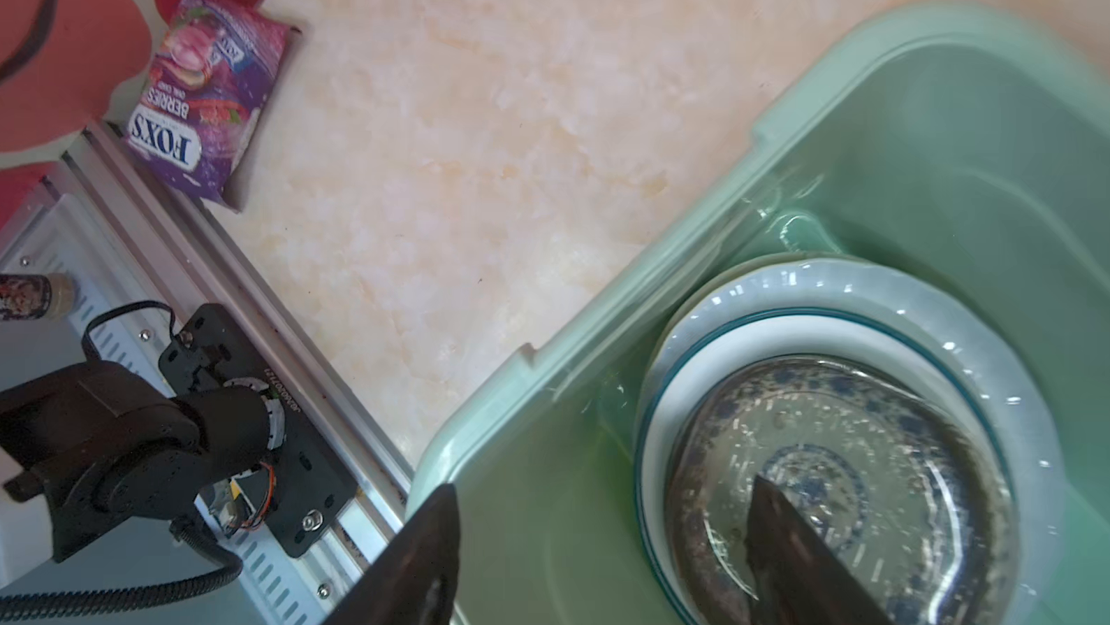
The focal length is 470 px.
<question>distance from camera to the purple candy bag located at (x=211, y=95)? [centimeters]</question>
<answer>Approximately 37.6 cm.</answer>
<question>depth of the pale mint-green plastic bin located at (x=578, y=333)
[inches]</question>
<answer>Approximately 5.8 in.</answer>
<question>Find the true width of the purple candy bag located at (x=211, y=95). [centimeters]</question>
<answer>Approximately 10.0 cm.</answer>
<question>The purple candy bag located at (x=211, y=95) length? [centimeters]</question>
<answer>Approximately 15.3 cm.</answer>
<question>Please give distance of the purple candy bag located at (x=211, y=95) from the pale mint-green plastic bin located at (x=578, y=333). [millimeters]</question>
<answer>Approximately 405 mm.</answer>
